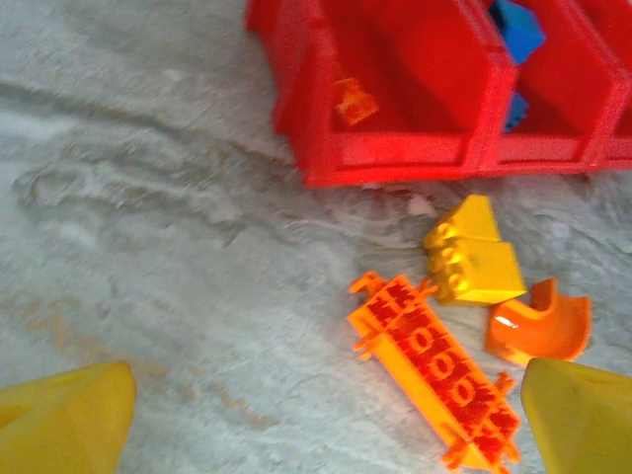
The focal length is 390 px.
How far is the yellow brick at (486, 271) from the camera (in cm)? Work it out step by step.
True span ≈ 5.2 cm
Opposite edges: (429, 271), (519, 271)
Apparent span = 519 - 429 = 90 px
Depth = focal length × true span / apparent span = 390 × 5.2 / 90 = 22.5 cm
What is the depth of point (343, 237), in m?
0.230
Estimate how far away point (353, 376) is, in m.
0.196
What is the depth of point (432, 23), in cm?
25.8
